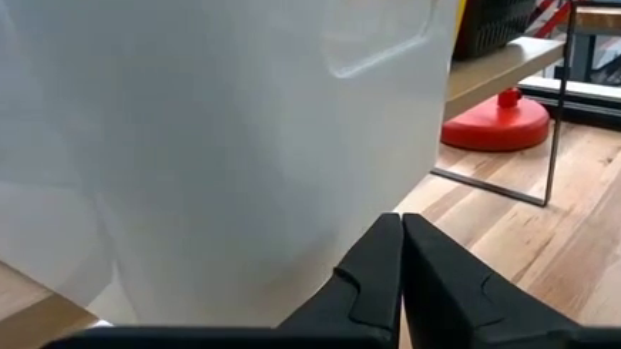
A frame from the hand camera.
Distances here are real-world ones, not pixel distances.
Distance from pixel x=138, y=210 to pixel x=251, y=259? -> Approximately 0.028 m
How much more distant from the viewpoint is pixel x=596, y=312 than pixel x=208, y=184? -> Approximately 0.174 m
In terms of depth, which comes first from the camera: pixel x=138, y=210 or pixel x=594, y=249? -> Pixel x=138, y=210
Give me the depth of pixel x=133, y=177. -> Approximately 0.103 m
In this picture, how far from the camera is pixel x=251, y=259? -> Approximately 0.115 m
What's the depth of pixel x=449, y=314 in this frame? -> Approximately 0.065 m
